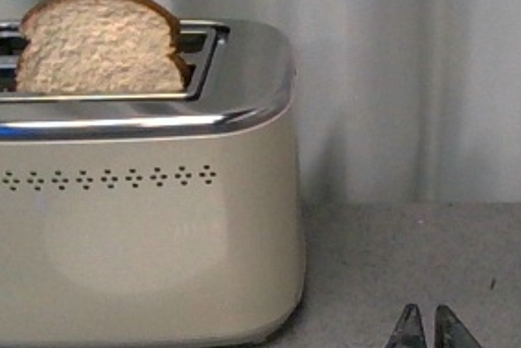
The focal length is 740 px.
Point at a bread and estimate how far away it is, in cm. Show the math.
Position in the image: (94, 41)
Edges: (28, 42), (177, 42)
Span in the image = 177 − 28 = 149 px
Real span ≈ 8.8 cm
Depth = focal length × real span ÷ span in the image = 740 × 8.8 ÷ 149 = 43.7 cm
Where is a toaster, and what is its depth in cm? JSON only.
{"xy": [70, 229], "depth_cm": 42.0}
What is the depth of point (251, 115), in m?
0.40
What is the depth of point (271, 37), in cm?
49.1
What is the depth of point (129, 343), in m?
0.47
